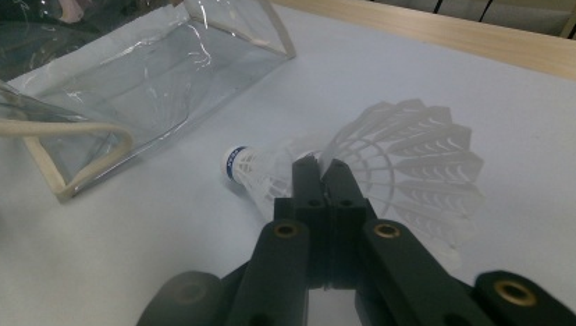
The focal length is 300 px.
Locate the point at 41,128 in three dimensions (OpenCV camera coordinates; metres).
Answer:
(-0.144, -0.020, 0.175)

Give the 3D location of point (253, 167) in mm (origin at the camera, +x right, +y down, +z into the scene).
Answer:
(-19, 3, 173)

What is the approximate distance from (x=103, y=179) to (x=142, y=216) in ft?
0.199

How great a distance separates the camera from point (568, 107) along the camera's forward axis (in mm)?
213

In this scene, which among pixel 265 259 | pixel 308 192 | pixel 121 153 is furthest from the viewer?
pixel 121 153

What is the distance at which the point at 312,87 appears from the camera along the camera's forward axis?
0.276m

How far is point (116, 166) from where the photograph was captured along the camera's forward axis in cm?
24.4

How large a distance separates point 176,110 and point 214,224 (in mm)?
135

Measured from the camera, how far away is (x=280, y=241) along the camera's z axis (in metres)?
0.067

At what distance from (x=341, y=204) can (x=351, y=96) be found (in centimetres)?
19.4

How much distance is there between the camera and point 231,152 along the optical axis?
203mm

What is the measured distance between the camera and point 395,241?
2.61 inches

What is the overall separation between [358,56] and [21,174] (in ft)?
1.054

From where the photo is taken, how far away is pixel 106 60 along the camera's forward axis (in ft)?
1.227

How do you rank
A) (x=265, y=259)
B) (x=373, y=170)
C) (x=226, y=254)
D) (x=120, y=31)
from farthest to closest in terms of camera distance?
(x=120, y=31) → (x=226, y=254) → (x=373, y=170) → (x=265, y=259)

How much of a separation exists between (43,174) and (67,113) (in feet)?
0.282

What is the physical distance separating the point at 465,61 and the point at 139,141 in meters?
0.291

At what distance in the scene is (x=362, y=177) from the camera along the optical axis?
0.472ft

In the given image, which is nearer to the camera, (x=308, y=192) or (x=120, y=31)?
(x=308, y=192)

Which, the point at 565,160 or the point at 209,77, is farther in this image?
the point at 209,77

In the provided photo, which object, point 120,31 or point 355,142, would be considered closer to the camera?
point 355,142

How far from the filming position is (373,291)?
0.221ft

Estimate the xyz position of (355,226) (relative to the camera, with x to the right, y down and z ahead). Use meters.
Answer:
(0.018, 0.017, 0.079)
